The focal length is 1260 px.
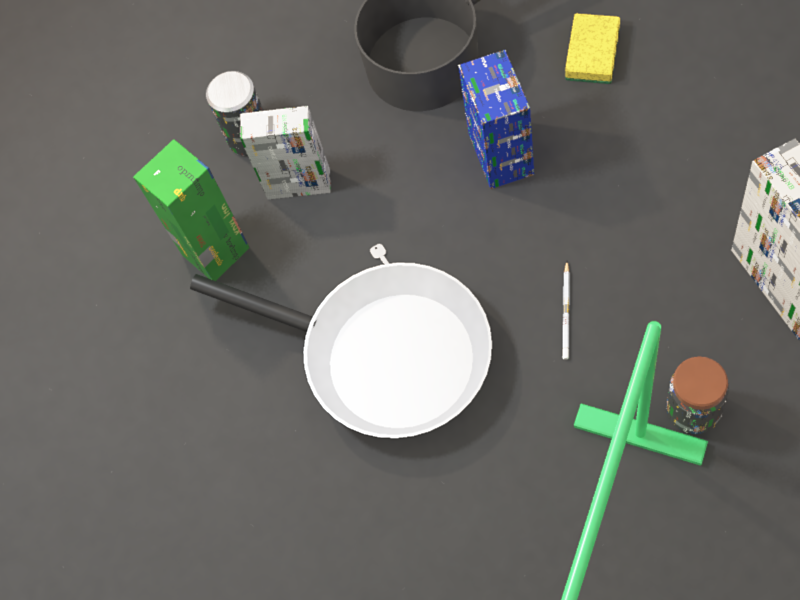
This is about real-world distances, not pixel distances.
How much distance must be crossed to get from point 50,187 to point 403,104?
525 mm

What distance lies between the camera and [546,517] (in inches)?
60.25

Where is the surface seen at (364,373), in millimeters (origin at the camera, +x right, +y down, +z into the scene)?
(-46, 95, 1637)

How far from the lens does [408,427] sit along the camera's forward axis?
5.226ft

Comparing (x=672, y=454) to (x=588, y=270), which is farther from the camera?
(x=588, y=270)

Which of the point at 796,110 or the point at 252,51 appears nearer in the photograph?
the point at 796,110

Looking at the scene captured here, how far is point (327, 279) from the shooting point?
5.598 ft

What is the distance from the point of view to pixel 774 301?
159.5 cm

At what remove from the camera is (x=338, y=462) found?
159.4 cm

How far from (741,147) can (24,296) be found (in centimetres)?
100.7

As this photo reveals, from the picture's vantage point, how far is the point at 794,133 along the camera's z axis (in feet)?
5.607

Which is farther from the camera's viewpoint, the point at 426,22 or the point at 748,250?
the point at 426,22

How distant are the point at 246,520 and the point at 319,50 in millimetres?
712

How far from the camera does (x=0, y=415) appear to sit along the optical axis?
5.522ft

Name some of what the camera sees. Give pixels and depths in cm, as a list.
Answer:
- pan [386, 346]: 164.9 cm
- pencil [566, 313]: 163.3 cm

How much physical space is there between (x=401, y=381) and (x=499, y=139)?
1.105 feet

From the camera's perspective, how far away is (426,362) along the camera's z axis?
1.632 meters

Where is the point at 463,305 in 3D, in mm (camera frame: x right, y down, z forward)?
(82, 7, 1636)
